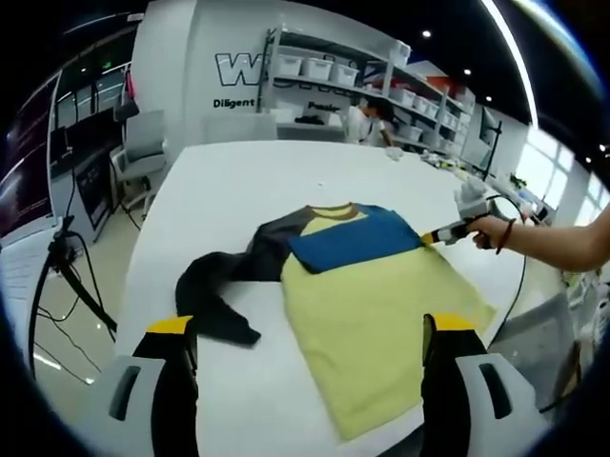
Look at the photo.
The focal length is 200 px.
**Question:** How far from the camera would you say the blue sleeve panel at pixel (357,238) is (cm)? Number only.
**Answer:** 39.0

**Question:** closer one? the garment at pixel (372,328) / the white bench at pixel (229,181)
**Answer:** garment

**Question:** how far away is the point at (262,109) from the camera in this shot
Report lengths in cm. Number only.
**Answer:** 215.9

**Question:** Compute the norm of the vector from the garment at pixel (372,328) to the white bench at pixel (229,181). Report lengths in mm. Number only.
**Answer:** 515

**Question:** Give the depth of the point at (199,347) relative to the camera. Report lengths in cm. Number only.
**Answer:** 18.6

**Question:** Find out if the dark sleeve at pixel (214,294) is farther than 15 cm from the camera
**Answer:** yes

